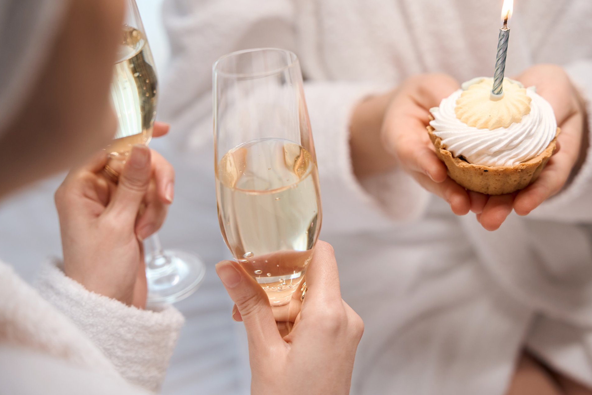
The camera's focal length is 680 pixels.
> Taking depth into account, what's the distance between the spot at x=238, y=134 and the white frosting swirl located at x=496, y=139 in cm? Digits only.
15
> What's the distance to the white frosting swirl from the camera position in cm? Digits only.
39
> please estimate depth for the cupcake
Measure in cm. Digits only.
39
